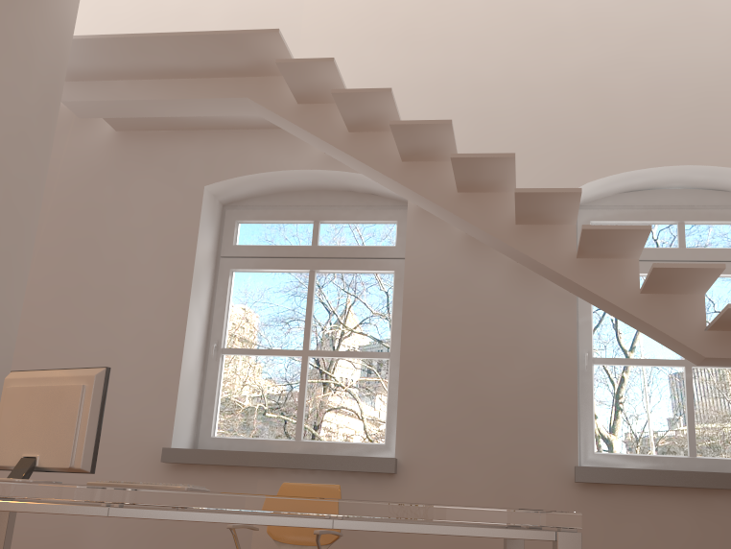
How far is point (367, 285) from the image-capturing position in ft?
23.7

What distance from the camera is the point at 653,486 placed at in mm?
4438

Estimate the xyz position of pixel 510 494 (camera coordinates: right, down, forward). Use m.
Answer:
(0.78, 1.18, 4.56)

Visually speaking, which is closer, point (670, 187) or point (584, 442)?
point (584, 442)

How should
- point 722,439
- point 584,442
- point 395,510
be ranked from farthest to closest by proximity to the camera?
point 722,439 > point 584,442 > point 395,510

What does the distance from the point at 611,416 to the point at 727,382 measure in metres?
0.93

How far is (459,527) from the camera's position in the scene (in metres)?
2.66

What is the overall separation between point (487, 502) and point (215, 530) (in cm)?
151

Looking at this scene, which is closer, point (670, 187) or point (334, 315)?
point (670, 187)

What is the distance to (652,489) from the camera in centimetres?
444

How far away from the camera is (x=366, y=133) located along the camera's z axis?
455cm

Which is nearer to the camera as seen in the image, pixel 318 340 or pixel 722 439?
pixel 722 439

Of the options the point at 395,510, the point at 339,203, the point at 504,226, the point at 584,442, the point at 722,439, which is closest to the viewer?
the point at 395,510

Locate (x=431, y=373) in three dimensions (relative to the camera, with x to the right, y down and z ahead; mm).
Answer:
(372, 560, 4816)

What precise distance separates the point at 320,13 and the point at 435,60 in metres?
0.86

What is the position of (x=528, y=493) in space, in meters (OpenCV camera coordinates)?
(0.87, 1.17, 4.55)

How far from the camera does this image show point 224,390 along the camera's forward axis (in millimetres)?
7208

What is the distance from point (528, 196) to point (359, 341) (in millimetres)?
3456

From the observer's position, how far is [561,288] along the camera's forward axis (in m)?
4.81

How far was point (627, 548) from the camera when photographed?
14.4 feet

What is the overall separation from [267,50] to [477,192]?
4.40 ft

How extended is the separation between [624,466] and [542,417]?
2.00 ft

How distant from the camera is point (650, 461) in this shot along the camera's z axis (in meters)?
4.79
